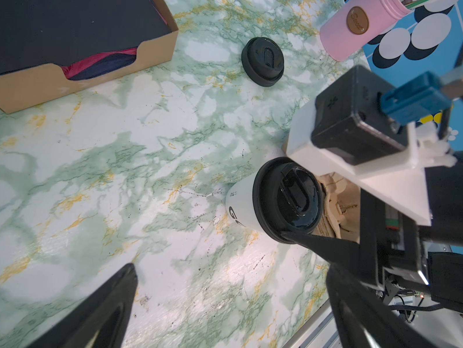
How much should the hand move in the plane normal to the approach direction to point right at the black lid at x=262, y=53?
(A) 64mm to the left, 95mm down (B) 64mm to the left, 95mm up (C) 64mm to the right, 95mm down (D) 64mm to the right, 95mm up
(D)
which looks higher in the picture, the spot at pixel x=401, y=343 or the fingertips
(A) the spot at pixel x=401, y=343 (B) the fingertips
(B)
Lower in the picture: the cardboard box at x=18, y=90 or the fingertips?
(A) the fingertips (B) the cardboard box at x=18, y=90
(A)
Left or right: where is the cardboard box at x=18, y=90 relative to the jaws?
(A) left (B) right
(A)
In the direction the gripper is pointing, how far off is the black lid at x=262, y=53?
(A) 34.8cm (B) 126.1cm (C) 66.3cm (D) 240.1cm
(A)
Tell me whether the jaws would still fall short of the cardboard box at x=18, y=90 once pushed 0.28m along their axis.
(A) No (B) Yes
(A)
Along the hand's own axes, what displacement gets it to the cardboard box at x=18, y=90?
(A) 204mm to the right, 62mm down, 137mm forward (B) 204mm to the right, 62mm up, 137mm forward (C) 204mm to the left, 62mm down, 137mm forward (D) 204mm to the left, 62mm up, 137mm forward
(D)
